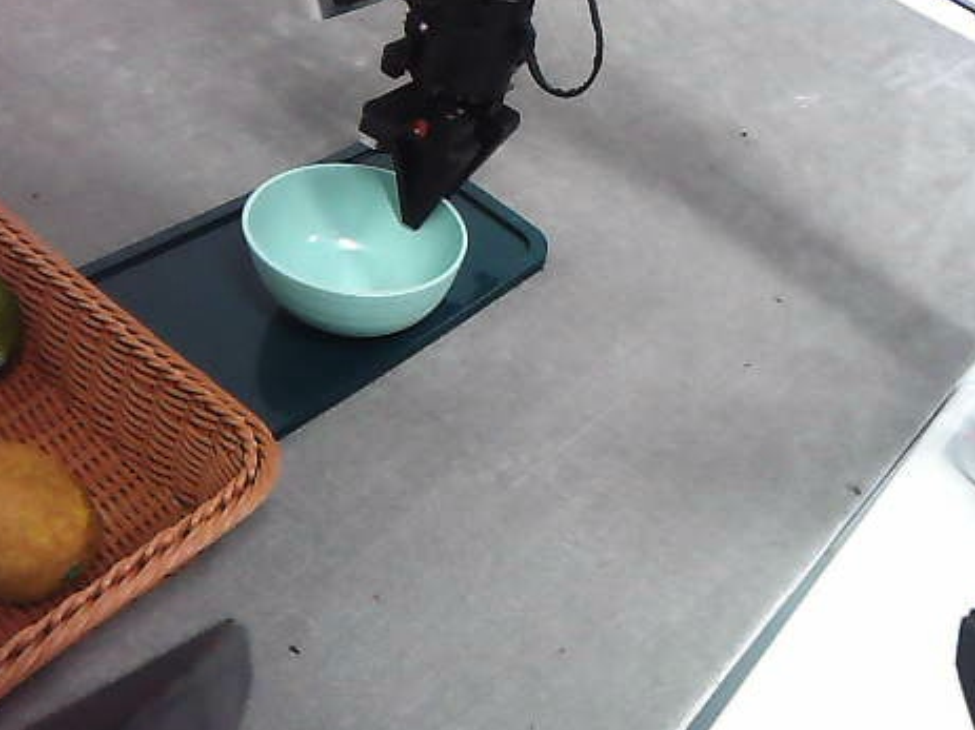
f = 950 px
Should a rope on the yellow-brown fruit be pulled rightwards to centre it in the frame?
yes
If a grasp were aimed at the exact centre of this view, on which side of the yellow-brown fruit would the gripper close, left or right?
right
